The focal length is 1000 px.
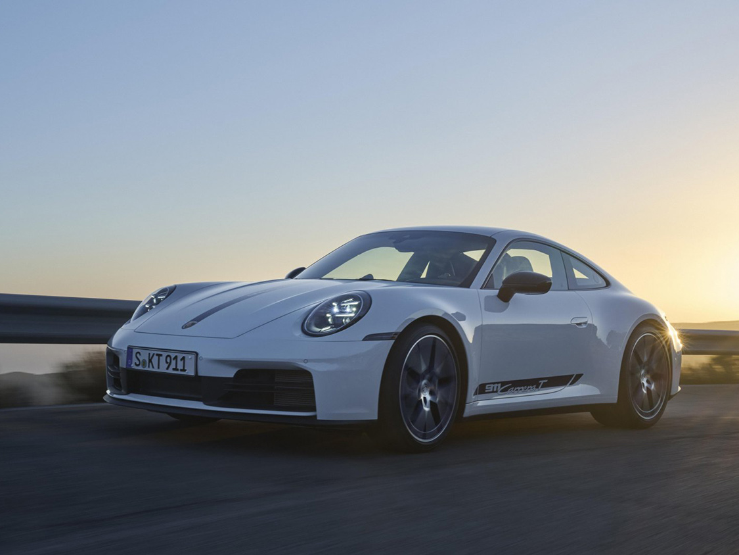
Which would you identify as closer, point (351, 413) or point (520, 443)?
point (351, 413)

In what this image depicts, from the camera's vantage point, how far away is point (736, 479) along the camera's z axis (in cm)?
493

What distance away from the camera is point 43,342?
285 inches

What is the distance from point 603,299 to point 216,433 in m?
2.89

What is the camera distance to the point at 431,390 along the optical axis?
17.8ft

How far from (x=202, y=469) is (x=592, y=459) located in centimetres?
219

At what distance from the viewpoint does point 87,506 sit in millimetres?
3740

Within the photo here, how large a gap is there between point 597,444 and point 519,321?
0.91 m

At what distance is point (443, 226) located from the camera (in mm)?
6920

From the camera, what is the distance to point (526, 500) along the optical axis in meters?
4.23

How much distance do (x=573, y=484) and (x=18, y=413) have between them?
3.81 metres

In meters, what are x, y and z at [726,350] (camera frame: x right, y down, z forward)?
(4.71, 0.96, 13.12)

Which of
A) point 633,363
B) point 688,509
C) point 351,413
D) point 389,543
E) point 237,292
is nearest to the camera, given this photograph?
point 389,543

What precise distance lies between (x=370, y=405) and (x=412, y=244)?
186 centimetres

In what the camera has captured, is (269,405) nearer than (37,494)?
No

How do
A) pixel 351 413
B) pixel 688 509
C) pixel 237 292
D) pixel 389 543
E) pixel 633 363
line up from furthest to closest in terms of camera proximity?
pixel 633 363, pixel 237 292, pixel 351 413, pixel 688 509, pixel 389 543

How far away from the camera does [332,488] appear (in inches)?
169

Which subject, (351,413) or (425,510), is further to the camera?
(351,413)

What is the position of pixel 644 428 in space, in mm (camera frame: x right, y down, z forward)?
(1972, 1080, 7126)

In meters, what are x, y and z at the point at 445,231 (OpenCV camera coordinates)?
(0.52, -0.32, 6.79)

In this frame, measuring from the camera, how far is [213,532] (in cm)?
341

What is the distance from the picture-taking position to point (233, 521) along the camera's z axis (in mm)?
3578

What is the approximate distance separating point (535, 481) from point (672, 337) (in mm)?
3299
